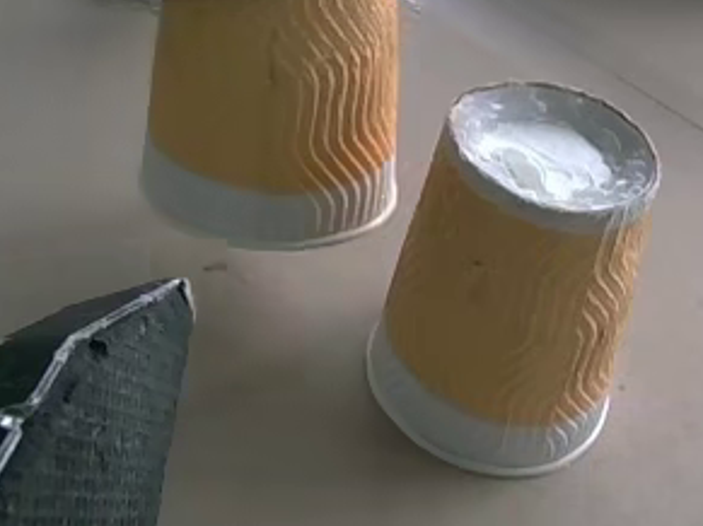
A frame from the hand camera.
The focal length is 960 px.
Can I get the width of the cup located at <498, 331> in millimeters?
59
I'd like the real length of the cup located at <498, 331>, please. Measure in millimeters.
103
